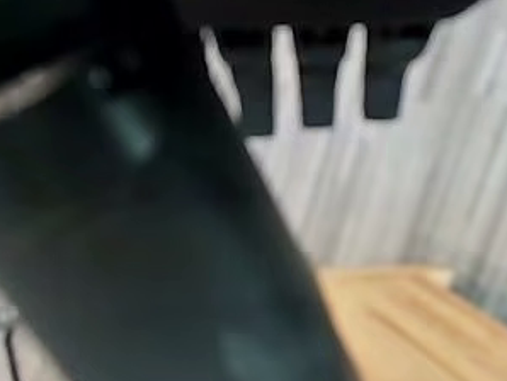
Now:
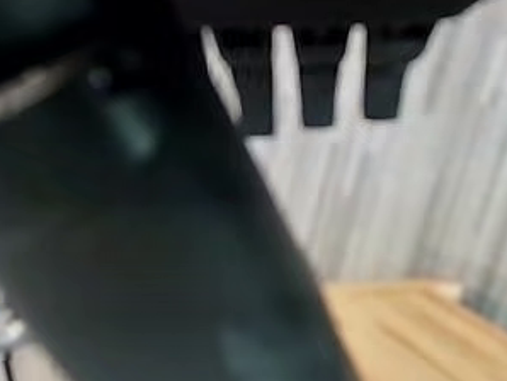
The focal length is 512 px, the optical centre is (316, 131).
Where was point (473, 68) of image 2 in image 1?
[470, 58]
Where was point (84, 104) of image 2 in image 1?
on the gripper
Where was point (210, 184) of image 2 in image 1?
on the gripper
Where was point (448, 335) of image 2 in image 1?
[435, 320]
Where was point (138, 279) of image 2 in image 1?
on the gripper
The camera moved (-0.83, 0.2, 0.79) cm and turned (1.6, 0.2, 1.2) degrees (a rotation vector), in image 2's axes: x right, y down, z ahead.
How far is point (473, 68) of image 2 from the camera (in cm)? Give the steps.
Same point in image 1: (470, 58)
Lens distortion: small
Without the rotation = (470, 58) rotated by (-1.6, -0.2, -1.2) degrees = (466, 69)
Parallax in x = 466 − 473 = -7 px, too small to triangulate
Estimated depth ≈ 80.6 cm
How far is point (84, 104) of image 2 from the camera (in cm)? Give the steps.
Same point in image 1: it moves with the camera, so can't triangulate
Estimated depth ≈ 6.0 cm
